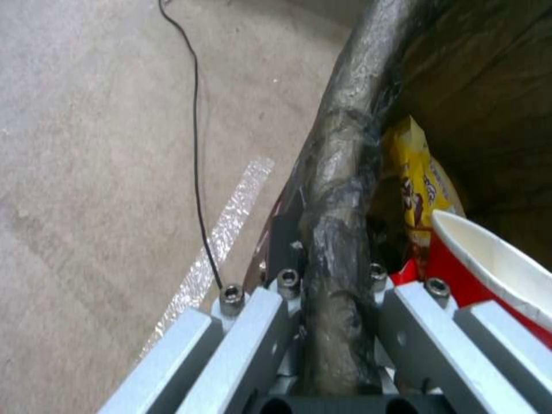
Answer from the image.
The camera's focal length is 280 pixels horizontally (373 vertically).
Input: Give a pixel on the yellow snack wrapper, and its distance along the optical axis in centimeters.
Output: (422, 184), 23 centimeters
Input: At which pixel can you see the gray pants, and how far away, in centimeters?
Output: No gray pants in view, so I can't say.
